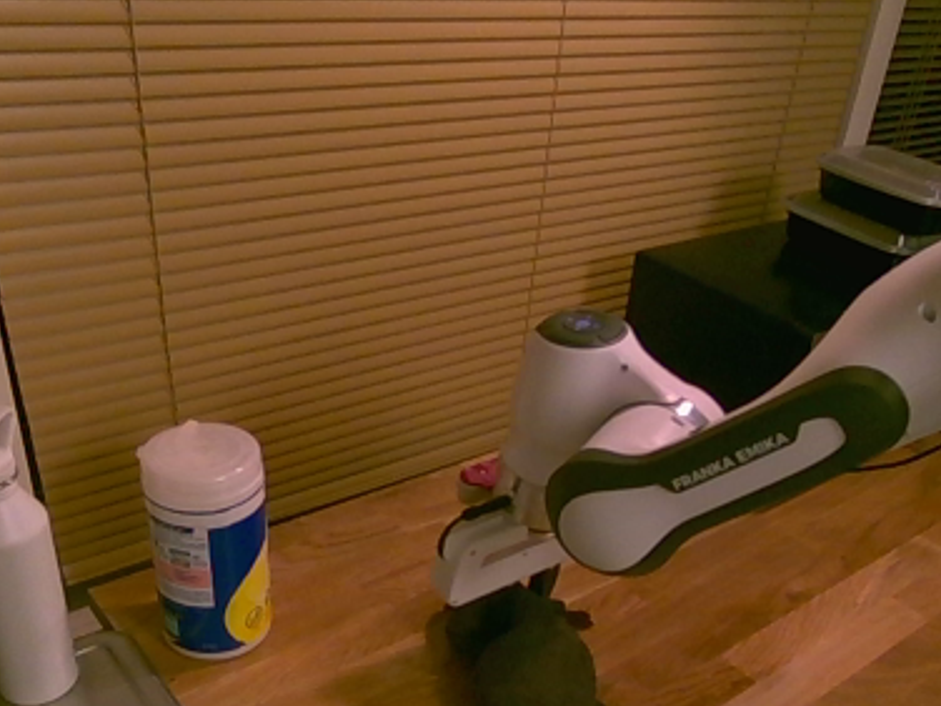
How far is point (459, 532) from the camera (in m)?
0.821
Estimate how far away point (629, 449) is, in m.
0.694
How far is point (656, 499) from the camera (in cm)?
66.4
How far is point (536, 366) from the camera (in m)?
0.752
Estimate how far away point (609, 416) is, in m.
0.767
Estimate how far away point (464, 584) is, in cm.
84.5
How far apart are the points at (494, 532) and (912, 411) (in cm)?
35.1
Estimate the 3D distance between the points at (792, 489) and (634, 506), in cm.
10.2
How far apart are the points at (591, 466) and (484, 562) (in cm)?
19.2
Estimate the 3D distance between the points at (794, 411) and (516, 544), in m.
0.313
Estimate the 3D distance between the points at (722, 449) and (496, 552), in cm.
26.8
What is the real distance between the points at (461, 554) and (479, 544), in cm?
1.7
